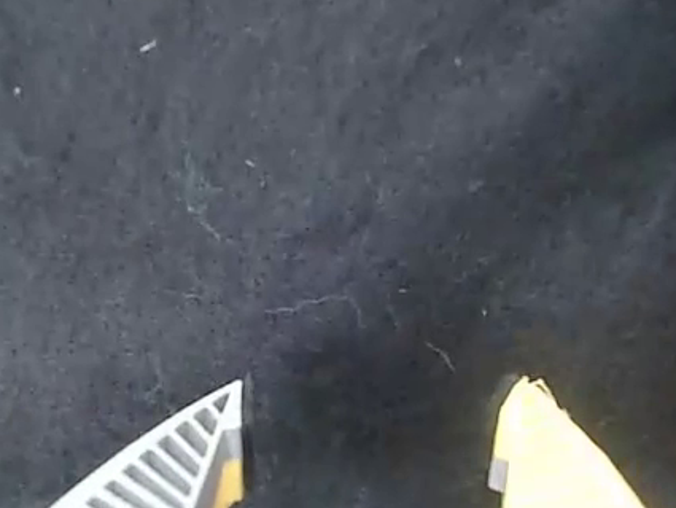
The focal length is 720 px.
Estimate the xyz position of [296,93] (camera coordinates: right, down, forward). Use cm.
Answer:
(-0.8, -3.0, 13.6)

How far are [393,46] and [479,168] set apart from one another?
0.03m

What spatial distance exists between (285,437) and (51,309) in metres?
0.05

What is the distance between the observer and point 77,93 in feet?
0.45

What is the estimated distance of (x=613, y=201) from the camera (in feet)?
0.45

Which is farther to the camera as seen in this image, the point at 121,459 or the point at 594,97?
the point at 594,97

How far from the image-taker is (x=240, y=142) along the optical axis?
0.14 m

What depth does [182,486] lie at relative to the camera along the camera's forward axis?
3.91 inches

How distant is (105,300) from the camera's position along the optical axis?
141 millimetres

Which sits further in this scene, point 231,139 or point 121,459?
point 231,139

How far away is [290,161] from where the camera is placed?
0.449ft

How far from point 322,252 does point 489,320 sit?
0.03 metres

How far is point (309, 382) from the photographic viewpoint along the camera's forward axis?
0.465 ft

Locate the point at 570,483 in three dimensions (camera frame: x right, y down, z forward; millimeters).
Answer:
(32, 32, 101)

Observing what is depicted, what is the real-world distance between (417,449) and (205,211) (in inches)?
2.46

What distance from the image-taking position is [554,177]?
0.446 feet

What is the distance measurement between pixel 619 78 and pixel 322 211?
0.189 feet

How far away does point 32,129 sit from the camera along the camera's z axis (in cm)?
13.8

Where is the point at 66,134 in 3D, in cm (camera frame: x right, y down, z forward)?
(-5.2, -2.3, 13.8)

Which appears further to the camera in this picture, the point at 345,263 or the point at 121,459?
the point at 345,263
